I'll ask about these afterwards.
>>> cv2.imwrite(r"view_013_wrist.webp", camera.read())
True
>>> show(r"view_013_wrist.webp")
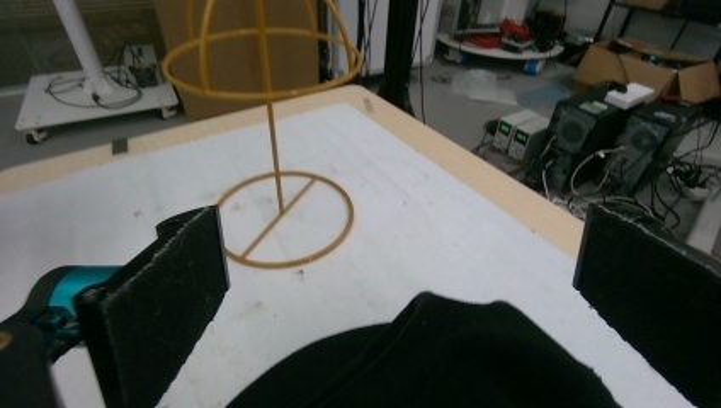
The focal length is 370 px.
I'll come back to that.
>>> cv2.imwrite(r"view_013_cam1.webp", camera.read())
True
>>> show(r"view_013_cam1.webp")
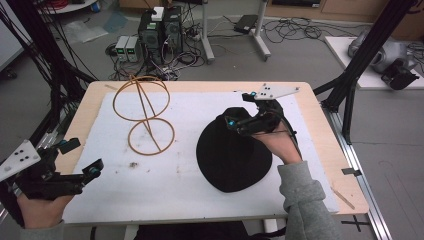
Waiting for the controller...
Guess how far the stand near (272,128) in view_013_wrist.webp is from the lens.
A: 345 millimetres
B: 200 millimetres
A
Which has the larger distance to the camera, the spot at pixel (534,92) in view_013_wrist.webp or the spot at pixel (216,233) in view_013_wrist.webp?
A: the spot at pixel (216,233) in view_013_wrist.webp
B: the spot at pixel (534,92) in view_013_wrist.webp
B
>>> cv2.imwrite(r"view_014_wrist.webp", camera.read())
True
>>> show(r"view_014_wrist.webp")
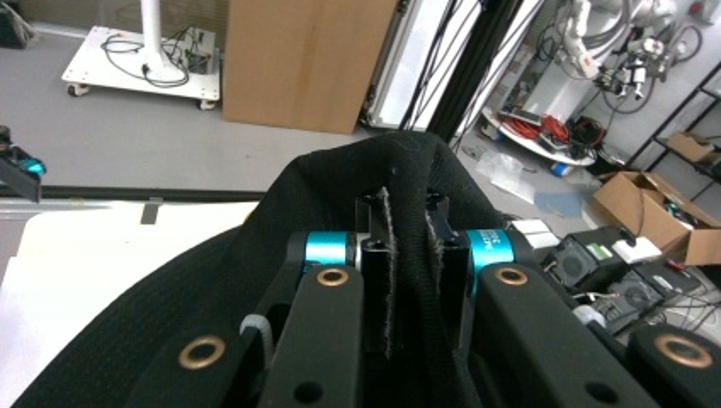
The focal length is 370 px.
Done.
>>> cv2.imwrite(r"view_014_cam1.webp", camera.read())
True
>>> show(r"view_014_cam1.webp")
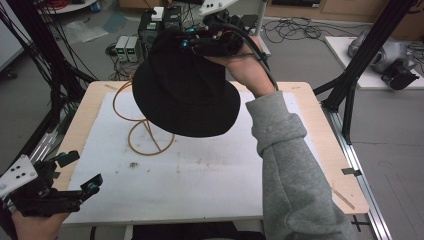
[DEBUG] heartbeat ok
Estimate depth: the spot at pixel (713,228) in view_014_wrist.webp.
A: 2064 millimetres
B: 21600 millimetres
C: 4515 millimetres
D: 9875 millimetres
A
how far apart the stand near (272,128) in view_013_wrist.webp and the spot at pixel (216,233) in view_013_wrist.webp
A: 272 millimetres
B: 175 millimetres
A
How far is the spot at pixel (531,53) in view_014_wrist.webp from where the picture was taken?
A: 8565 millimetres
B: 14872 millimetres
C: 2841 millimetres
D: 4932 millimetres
C
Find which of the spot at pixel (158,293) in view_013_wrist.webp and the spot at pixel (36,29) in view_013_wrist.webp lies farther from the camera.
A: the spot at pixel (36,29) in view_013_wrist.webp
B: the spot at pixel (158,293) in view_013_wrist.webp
A
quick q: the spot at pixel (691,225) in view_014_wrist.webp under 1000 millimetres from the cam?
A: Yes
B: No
B
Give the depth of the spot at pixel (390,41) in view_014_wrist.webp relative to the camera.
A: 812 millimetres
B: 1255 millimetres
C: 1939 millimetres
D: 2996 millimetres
C
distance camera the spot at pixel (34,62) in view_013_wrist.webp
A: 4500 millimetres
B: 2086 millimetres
B
